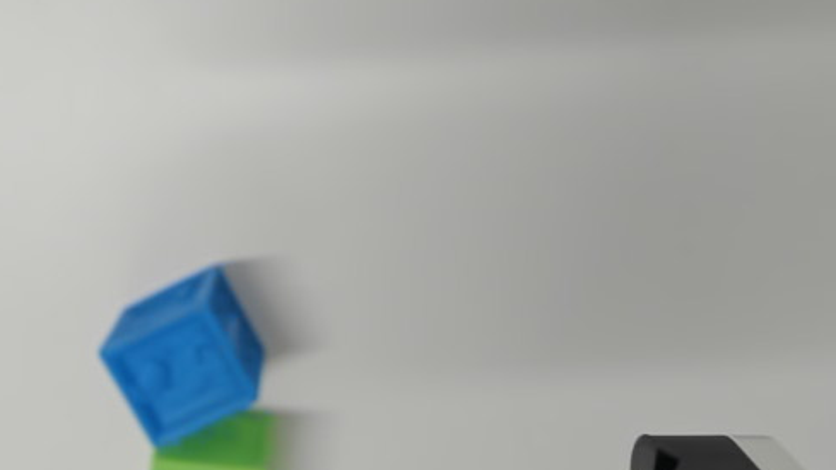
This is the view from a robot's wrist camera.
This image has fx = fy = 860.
The blue cube is at a depth of 38.2 centimeters.
Measured across, the blue cube comes to 6.8 centimeters.
